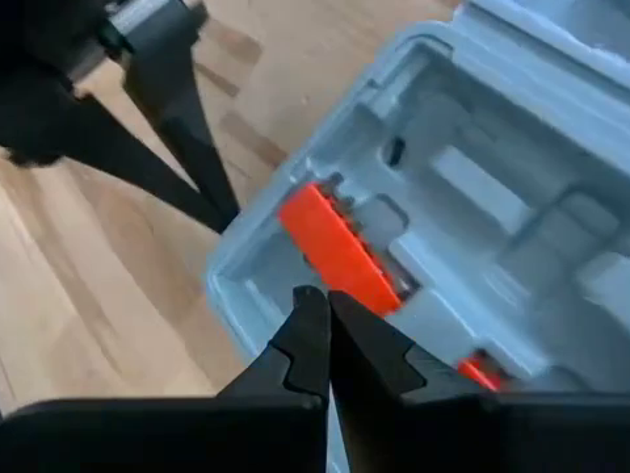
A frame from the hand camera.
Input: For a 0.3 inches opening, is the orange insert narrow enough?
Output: Nope
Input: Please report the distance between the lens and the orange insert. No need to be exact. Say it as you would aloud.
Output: Six inches
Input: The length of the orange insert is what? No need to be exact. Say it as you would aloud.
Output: Two inches
